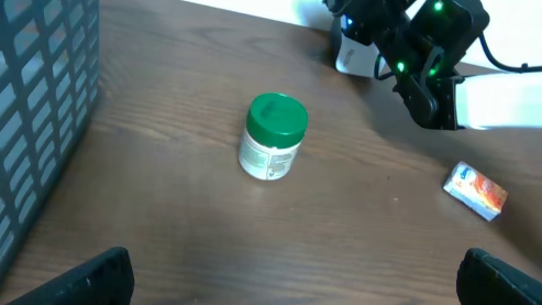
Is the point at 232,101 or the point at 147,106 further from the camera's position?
the point at 232,101

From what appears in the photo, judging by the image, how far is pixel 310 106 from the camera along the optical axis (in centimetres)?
54.0

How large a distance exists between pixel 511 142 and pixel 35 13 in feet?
2.283

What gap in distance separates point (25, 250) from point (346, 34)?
1.485 ft

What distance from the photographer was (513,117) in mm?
339

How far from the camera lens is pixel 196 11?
0.642 m

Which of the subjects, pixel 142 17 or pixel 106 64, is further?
pixel 142 17

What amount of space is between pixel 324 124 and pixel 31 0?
0.378 metres

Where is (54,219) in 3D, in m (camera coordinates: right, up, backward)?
(-0.200, -0.062, -0.343)

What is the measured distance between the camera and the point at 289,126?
379 mm

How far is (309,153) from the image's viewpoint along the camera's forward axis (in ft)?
1.559

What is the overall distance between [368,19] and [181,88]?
269mm

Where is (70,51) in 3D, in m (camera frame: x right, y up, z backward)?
(-0.161, 0.082, -0.294)

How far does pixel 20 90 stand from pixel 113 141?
18.7 cm

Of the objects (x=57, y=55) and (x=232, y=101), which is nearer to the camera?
(x=57, y=55)

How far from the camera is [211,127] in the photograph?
46.6cm

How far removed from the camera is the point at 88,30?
322 mm

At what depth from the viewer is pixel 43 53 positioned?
0.249 metres

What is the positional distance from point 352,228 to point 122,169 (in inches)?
10.41

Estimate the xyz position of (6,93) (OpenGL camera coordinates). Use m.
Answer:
(-0.156, 0.035, -0.218)

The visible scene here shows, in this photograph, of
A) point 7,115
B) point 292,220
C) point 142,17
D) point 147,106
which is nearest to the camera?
point 7,115

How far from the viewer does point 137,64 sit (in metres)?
0.511

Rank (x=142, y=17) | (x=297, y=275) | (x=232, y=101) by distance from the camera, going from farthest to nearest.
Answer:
1. (x=142, y=17)
2. (x=232, y=101)
3. (x=297, y=275)
